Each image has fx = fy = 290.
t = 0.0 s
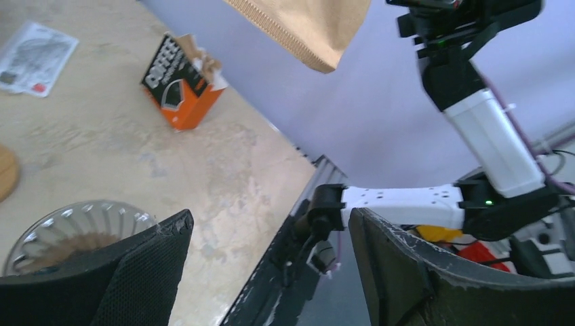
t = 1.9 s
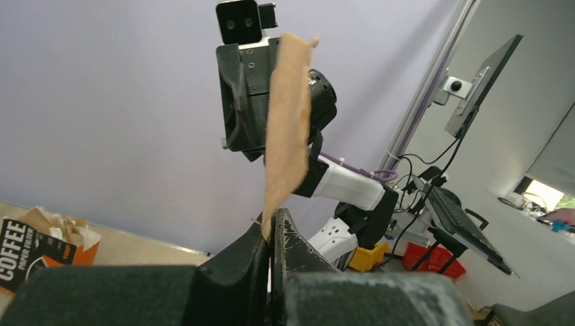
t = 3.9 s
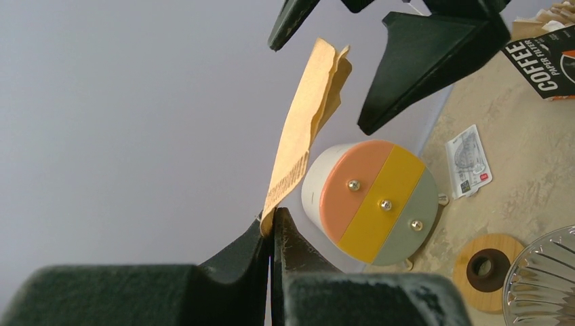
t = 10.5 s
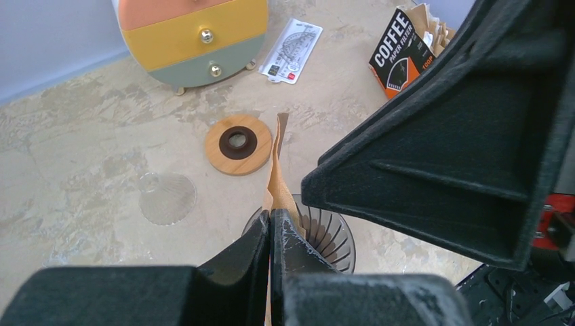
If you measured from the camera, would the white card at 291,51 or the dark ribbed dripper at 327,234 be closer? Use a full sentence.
Of the two, the white card at 291,51 and the dark ribbed dripper at 327,234, the one nearest the camera is the dark ribbed dripper.
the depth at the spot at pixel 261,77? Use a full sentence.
Measured from the camera, the spot at pixel 261,77 is 60.0 cm away.
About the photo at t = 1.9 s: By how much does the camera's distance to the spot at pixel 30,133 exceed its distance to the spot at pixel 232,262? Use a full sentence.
Along the depth axis, the spot at pixel 30,133 lies beyond the spot at pixel 232,262 by 61.3 cm.
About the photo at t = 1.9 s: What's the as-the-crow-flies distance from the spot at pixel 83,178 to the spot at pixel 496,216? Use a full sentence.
The estimated distance from the spot at pixel 496,216 to the spot at pixel 83,178 is 310.2 cm.
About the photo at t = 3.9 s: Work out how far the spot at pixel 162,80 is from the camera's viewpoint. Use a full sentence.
The z-distance from the camera to the spot at pixel 162,80 is 63.1 cm.
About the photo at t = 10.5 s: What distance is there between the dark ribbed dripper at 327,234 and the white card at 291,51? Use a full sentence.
The distance of the dark ribbed dripper at 327,234 from the white card at 291,51 is about 45.8 cm.
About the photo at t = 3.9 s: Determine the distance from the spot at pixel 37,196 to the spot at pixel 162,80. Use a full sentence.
The direct distance between the spot at pixel 37,196 and the spot at pixel 162,80 works out to 33.8 cm.
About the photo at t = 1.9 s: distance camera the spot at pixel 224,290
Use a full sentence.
The spot at pixel 224,290 is at a depth of 4.2 cm.
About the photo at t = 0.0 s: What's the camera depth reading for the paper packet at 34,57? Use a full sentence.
The range from the camera to the paper packet at 34,57 is 50.6 cm.
